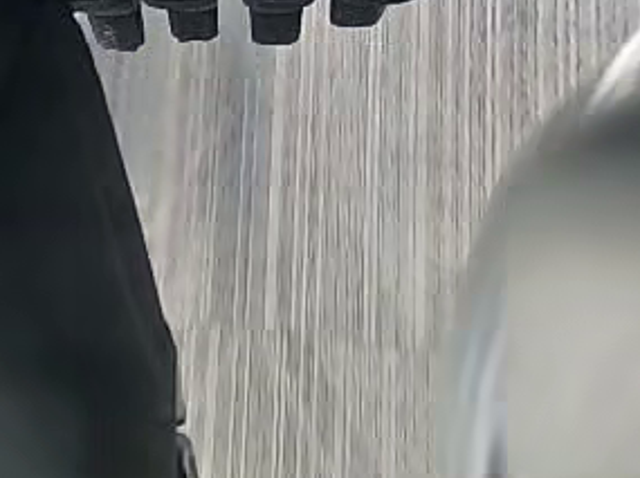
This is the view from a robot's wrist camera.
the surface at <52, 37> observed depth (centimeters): 6
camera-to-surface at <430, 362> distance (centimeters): 69
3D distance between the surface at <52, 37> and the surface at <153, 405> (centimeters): 4
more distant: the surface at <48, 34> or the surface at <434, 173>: surface at <434, 173>
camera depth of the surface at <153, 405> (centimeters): 7
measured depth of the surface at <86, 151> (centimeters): 6
